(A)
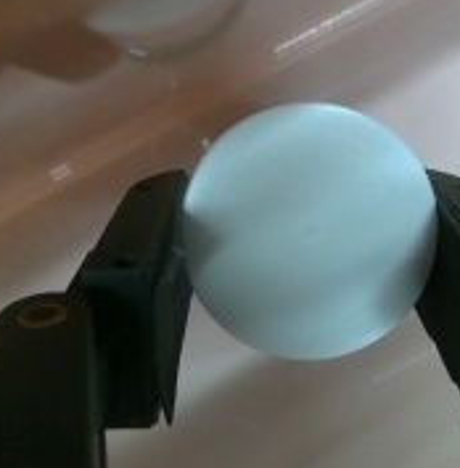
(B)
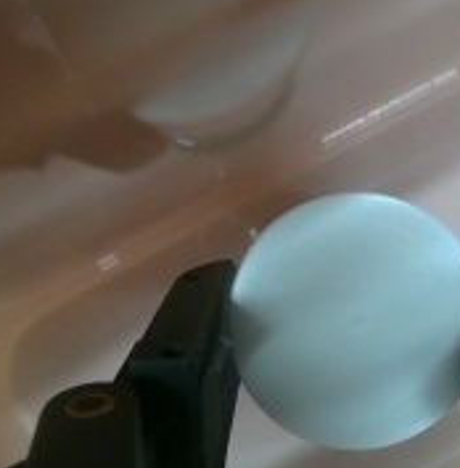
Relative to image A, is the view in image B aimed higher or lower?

Higher

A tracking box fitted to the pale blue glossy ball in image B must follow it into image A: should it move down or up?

Up

